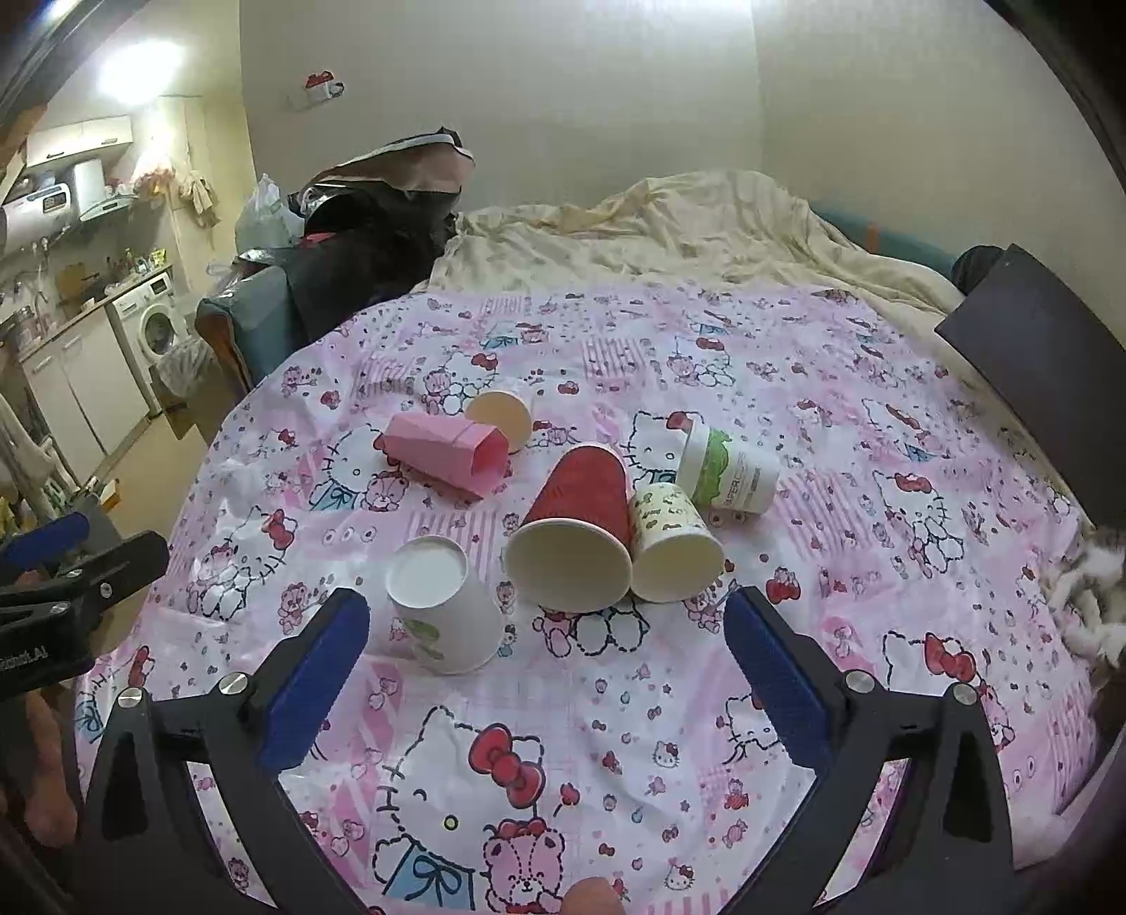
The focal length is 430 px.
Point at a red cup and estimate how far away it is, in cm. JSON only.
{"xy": [568, 554], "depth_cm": 27.3}
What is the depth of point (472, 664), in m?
0.262
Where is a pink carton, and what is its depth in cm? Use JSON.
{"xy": [463, 452], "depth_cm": 37.3}
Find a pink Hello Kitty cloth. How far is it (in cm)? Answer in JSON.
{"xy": [611, 745], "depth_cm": 21.6}
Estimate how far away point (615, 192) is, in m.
1.353
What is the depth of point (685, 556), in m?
0.277
